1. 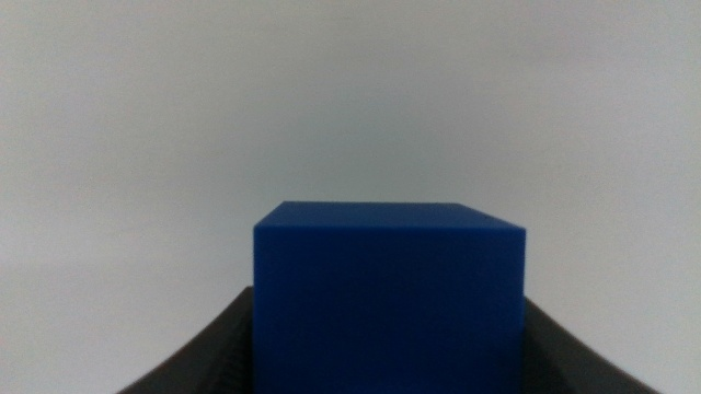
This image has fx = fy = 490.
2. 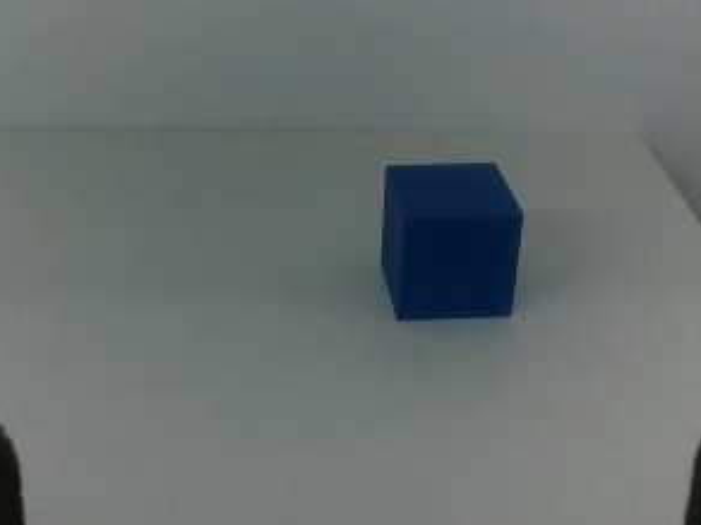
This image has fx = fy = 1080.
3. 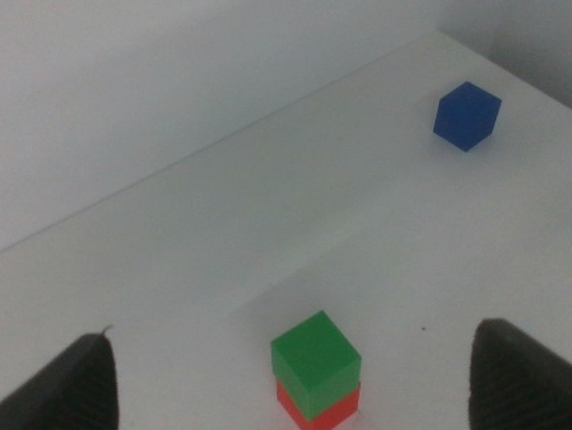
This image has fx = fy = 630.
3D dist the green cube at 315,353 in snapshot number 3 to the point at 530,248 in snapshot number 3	30.6 cm.
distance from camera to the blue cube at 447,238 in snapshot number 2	45.4 cm.
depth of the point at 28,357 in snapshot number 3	60.1 cm.
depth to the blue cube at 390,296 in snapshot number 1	11.5 cm.
